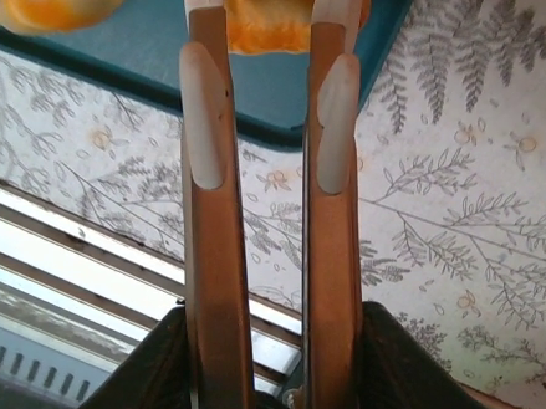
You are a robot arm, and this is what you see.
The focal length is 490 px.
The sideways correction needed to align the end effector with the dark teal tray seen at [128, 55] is 6.9 cm to the left.
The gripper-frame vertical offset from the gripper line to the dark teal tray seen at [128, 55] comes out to 1.3 cm up.
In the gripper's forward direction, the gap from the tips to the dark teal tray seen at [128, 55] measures 16.5 cm.
